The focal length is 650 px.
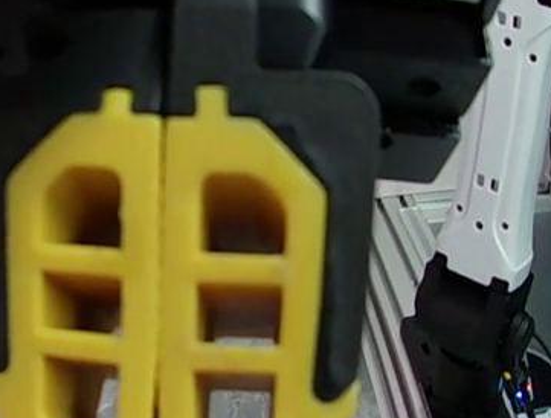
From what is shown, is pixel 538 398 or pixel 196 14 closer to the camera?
pixel 196 14

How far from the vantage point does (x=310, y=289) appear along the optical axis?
76 millimetres

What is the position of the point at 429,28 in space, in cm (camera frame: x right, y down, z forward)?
(2.7, -3.1, 10.4)

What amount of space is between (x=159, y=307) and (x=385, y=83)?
6.0 centimetres

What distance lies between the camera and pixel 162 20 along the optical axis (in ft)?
0.274

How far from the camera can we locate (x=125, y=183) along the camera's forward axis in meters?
0.077

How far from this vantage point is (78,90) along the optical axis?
0.080m

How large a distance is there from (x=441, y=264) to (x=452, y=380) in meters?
0.094

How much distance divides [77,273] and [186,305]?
1.5cm

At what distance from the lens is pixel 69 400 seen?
8.0 centimetres

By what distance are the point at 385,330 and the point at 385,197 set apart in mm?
236

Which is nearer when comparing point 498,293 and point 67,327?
point 67,327

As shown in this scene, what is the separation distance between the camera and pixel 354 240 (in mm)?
77

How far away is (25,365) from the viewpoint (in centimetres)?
7.6

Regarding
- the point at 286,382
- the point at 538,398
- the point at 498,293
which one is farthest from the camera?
the point at 538,398

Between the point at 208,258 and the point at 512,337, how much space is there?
395 millimetres

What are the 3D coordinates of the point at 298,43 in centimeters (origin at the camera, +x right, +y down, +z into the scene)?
(0.4, -2.2, 8.1)

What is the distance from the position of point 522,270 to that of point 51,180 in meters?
0.389

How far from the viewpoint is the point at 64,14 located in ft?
0.275

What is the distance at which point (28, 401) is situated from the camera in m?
0.076

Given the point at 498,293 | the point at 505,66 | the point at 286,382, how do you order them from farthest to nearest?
the point at 498,293 > the point at 505,66 > the point at 286,382

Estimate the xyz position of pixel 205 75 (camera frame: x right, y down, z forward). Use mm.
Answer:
(-8, -17, 78)
